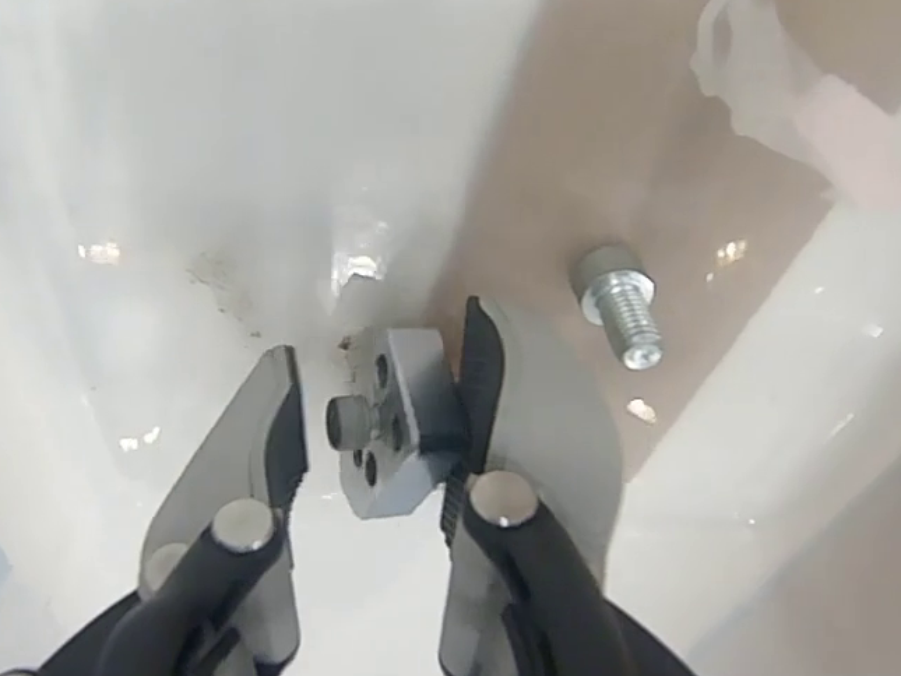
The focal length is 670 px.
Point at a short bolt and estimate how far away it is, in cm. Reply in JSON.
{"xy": [619, 303], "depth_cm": 11.5}
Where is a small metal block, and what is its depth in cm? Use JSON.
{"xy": [389, 454], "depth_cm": 11.7}
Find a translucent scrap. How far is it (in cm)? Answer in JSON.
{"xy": [787, 91], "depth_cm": 10.0}
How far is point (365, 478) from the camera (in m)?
0.12
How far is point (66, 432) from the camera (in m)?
0.15
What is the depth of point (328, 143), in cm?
10.6
